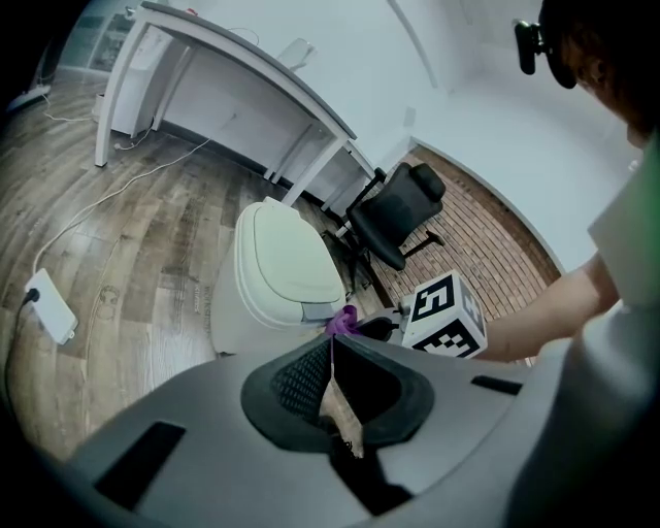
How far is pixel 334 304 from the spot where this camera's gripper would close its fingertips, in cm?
15.8

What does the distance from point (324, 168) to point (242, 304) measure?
5.714ft

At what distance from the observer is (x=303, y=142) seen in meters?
1.25

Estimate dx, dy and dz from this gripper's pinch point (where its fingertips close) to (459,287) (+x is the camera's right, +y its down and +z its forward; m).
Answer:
(0.116, -0.026, 0.015)

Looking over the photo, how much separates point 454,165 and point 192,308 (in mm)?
2159

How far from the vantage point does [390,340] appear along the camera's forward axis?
0.18 meters

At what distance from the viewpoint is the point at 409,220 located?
1.20 meters

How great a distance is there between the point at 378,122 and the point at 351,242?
135.8 cm

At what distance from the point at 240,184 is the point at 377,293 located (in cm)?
155.2

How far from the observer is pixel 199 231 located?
56.9 centimetres

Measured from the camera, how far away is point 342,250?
1.33m

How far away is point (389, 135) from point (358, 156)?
83.5 cm

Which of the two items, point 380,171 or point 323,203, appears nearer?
point 380,171

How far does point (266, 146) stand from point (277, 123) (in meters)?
0.24

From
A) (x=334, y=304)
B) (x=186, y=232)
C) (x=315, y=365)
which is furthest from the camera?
(x=186, y=232)

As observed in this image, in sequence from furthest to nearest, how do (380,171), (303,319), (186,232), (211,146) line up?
(211,146), (380,171), (186,232), (303,319)

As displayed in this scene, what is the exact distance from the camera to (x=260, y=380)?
50 millimetres

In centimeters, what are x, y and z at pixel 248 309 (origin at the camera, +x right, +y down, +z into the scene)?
(-11.0, 6.8, 18.9)

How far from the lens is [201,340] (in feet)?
1.17

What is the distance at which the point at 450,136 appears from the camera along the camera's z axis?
43.76 inches

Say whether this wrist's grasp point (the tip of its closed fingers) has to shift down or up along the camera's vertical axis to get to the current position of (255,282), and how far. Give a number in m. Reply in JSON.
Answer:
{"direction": "up", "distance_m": 0.023}

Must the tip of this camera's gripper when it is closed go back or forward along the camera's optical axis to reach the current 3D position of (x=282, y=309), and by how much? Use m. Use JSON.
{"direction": "forward", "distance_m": 0.085}

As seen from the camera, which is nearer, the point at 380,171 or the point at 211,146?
the point at 380,171

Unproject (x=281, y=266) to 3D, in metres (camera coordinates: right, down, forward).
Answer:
(-0.075, 0.011, 0.229)

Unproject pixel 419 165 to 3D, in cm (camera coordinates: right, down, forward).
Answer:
(71.5, -75.7, 105.3)

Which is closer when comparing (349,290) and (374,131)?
(349,290)

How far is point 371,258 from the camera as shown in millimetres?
1641
